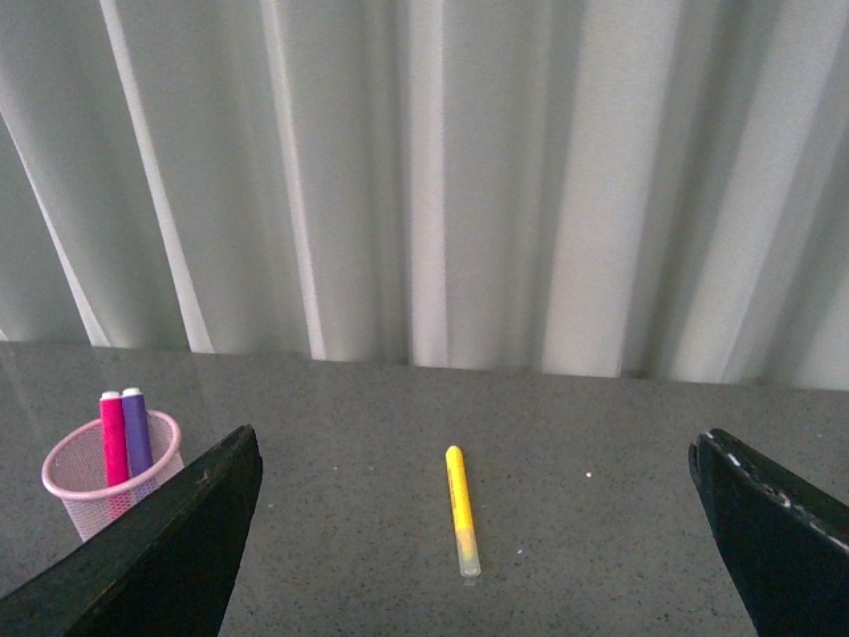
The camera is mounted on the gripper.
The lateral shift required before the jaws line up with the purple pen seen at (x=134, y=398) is 231mm to the left.
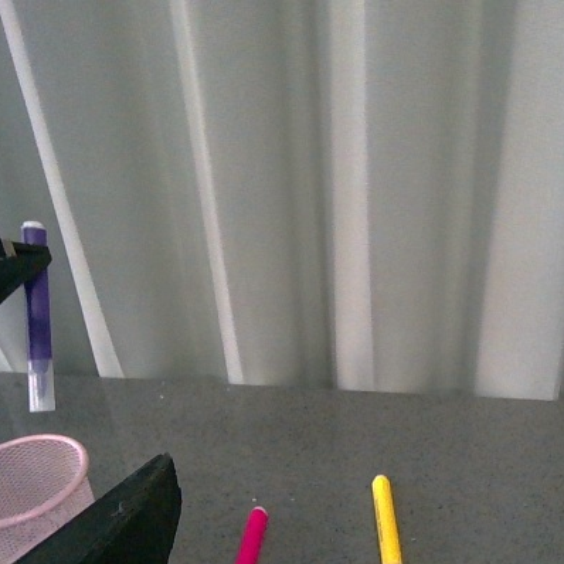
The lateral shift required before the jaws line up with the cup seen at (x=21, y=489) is 245mm to the left.
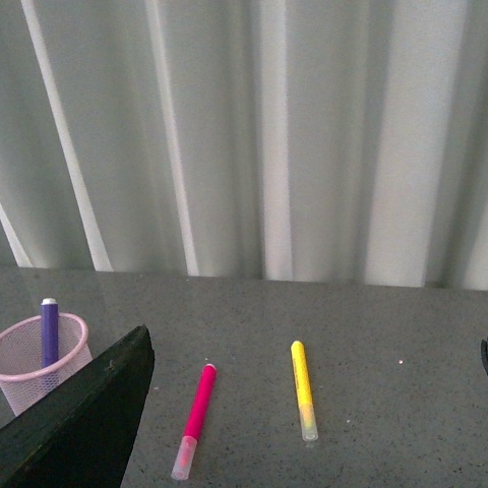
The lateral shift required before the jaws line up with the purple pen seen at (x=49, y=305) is 238mm to the left.
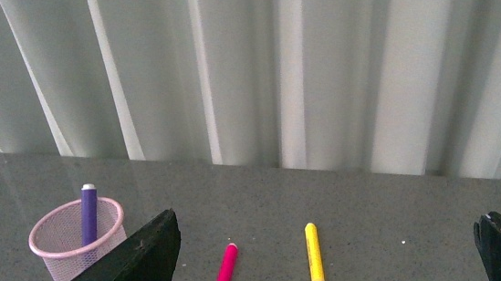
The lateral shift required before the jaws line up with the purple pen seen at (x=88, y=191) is 236mm to the left.
